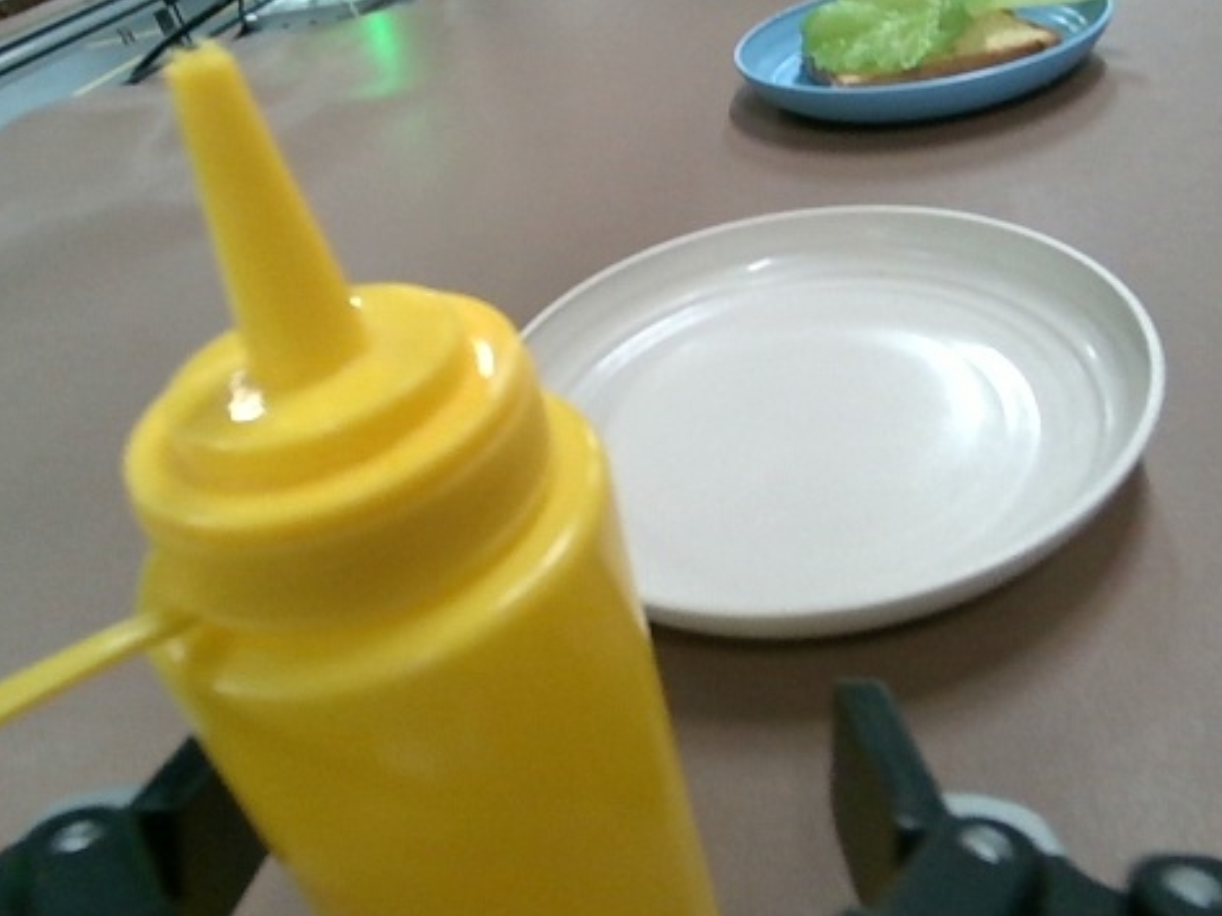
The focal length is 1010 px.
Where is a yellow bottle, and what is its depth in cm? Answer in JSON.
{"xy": [413, 675], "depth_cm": 7.9}
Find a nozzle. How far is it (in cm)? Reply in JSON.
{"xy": [286, 291], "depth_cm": 8.2}
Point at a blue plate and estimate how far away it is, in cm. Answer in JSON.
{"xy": [771, 50], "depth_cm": 58.2}
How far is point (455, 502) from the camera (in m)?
0.080
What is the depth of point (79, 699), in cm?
28.0
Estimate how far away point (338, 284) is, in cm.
8.6
